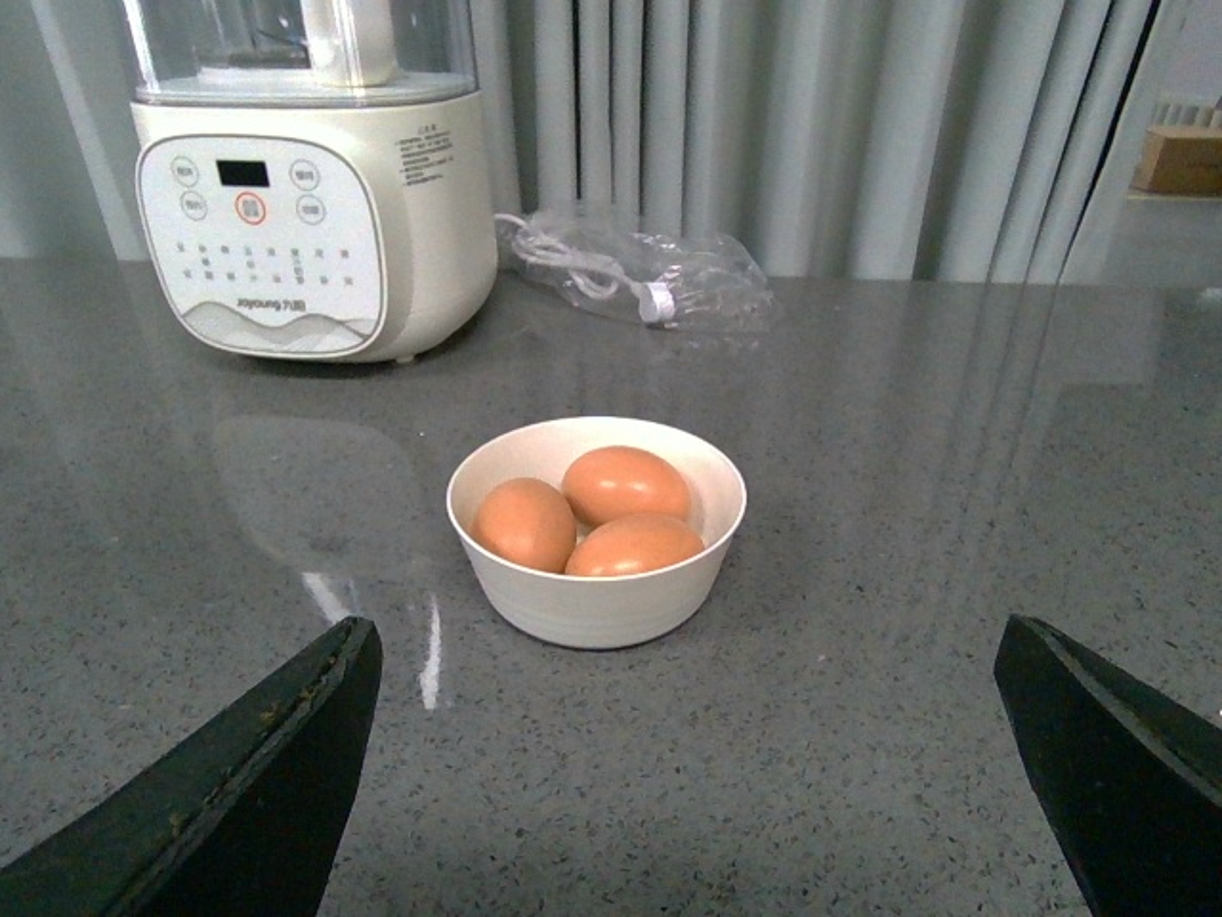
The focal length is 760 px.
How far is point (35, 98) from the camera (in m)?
0.69
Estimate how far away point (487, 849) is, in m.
0.22
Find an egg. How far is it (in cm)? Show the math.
Position in the image: (524, 524)
Edge pixels: (481, 501), (573, 542)
Apparent span = √((573 − 481)² + (542 − 501)²) = 101 px
Actual span ≈ 4.2 cm
Depth = focal length × actual span / apparent span = 760 × 4.2 / 101 = 31.6 cm
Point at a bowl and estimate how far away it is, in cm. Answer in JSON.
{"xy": [583, 612], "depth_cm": 26.8}
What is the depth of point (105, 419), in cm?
45.7
